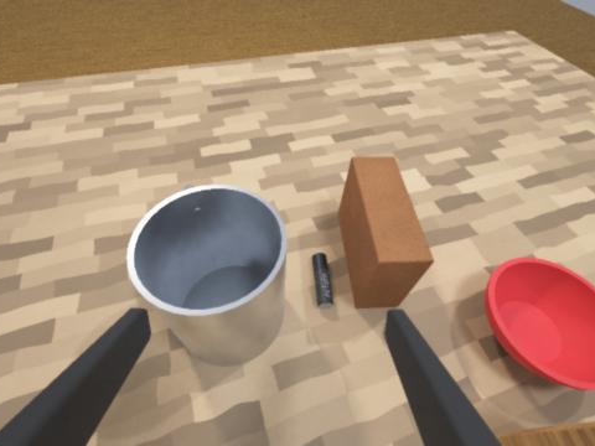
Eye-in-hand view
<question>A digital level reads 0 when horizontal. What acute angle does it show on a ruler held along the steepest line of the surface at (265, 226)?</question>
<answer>90°</answer>
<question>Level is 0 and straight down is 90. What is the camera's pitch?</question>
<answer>53°</answer>
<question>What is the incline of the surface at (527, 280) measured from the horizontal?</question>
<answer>56°</answer>
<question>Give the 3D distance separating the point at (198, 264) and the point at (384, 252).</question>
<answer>0.154 meters</answer>
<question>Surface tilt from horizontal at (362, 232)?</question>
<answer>90°</answer>
